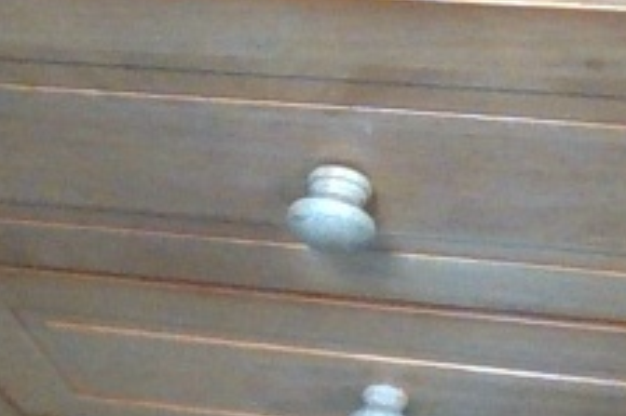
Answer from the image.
**Tell me how wide the pale knob at x=331, y=221 is.**
19 millimetres

